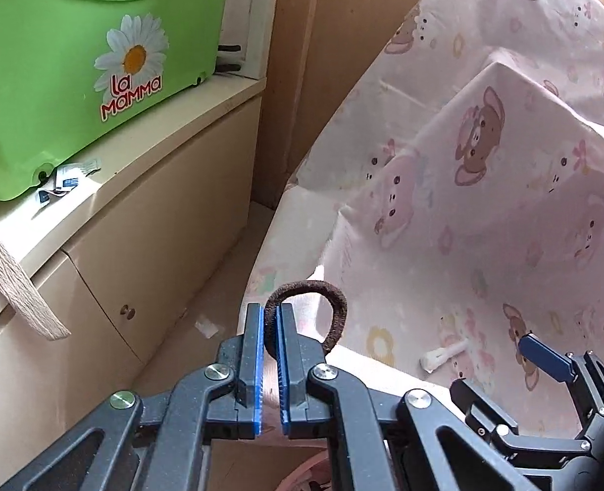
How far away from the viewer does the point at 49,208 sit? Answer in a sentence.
The point at 49,208 has a depth from the camera of 20.7 cm.
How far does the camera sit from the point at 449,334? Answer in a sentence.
The estimated depth of the point at 449,334 from the camera is 23.9 cm.
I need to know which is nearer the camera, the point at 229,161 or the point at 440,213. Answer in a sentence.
Looking at the point at 229,161 and the point at 440,213, what sits nearer the lens is the point at 440,213.
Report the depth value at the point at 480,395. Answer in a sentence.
Seen from the camera, the point at 480,395 lies at a depth of 13.3 cm.
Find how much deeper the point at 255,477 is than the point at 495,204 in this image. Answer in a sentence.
Compared with the point at 495,204, the point at 255,477 is farther from the lens by 19.2 cm.
